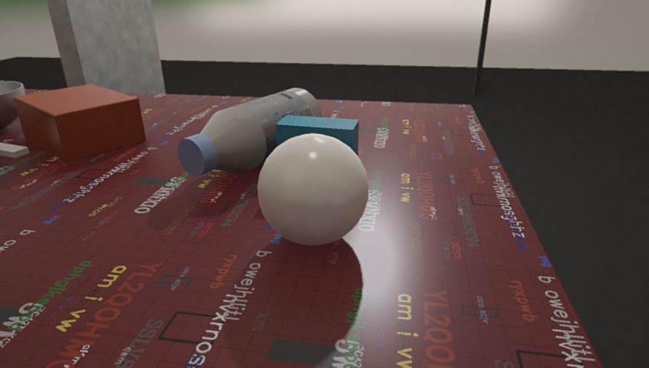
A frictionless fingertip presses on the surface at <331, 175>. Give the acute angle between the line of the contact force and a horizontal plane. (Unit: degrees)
39
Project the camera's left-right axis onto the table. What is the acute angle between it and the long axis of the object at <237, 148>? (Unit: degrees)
55
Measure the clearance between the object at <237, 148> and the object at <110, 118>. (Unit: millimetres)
106
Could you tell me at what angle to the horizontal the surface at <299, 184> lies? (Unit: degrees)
63
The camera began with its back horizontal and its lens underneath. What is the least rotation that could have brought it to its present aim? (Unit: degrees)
65
